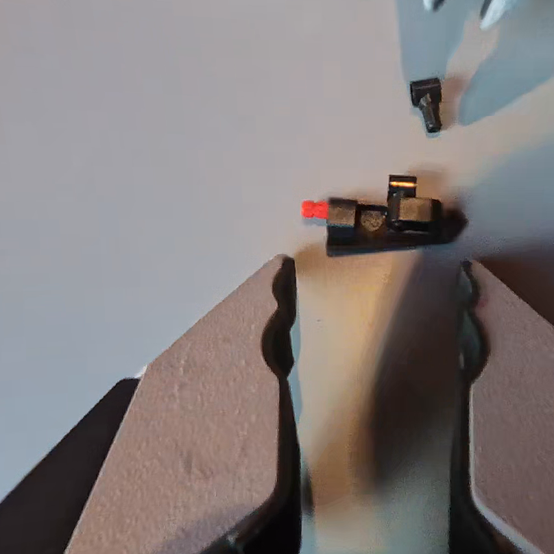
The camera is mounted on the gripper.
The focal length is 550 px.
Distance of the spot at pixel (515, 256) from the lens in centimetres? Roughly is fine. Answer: 15 centimeters
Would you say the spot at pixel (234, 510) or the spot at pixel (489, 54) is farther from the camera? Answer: the spot at pixel (489, 54)
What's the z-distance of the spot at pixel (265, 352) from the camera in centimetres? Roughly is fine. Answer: 10 centimeters
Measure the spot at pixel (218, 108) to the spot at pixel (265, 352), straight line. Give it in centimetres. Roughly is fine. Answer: 10 centimeters
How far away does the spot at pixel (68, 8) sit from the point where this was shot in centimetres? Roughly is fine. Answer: 20 centimeters
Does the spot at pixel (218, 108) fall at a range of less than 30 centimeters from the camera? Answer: yes
